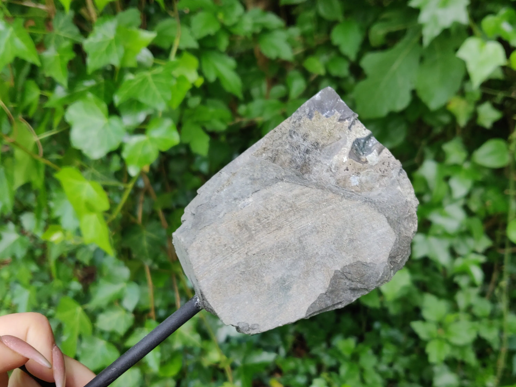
Teleop here, how wide is the gray rock specimen so I can set the jaws (millimeters)? A rough figure will do. Use a full sentence.
From the image, the width of the gray rock specimen is estimated at 69 mm.
Could you estimate how far the thin brown stem seen at column 511, row 213 is from the camera (millimeters)? A rough figure will do. Use a full sentence.
Seen from the camera, the thin brown stem seen at column 511, row 213 lies at a depth of 328 mm.
